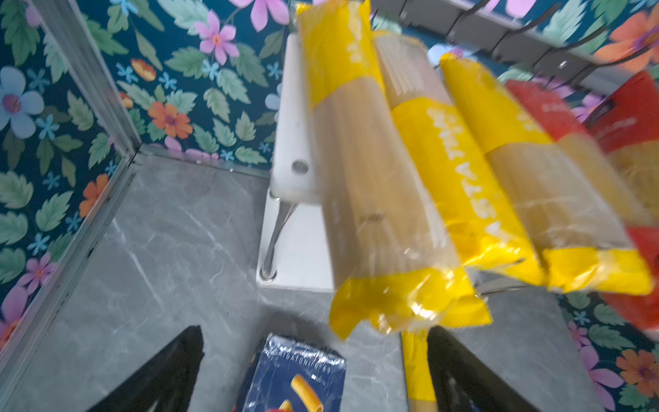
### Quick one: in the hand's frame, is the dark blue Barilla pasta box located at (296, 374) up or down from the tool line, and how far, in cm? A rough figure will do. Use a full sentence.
The up/down offset of the dark blue Barilla pasta box located at (296, 374) from the tool axis, in the gripper's frame, is 28 cm down.

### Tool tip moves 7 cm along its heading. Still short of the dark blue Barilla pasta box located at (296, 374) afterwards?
Yes

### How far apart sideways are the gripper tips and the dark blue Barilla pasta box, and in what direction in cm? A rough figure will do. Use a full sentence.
The TCP must translate sideways to align with the dark blue Barilla pasta box, by 3 cm to the left.

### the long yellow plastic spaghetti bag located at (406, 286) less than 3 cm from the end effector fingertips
No

